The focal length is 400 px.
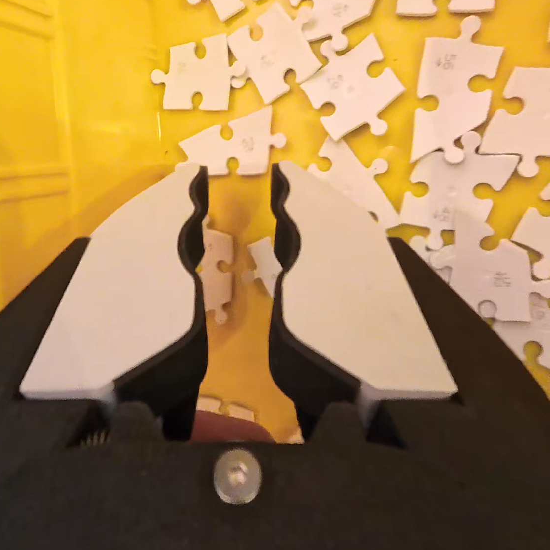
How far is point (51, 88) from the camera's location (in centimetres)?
10.4

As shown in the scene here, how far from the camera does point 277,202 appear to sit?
0.118 m

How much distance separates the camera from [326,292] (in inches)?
3.23

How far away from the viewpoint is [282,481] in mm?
54

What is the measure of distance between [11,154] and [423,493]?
11.3 centimetres

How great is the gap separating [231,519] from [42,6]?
12.8 cm

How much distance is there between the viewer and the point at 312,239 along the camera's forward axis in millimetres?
93

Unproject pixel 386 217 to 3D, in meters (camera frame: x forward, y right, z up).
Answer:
(0.141, 0.038, 0.022)

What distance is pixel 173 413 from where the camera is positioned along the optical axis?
0.452 feet

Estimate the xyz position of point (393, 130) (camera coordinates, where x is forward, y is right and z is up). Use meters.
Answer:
(0.133, 0.040, 0.051)

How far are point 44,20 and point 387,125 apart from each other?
0.365ft

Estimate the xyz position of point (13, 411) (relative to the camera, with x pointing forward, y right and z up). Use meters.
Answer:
(0.062, -0.039, -0.019)

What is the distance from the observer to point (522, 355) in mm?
147

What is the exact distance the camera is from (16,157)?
9.8 centimetres

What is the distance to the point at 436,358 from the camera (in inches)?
2.87
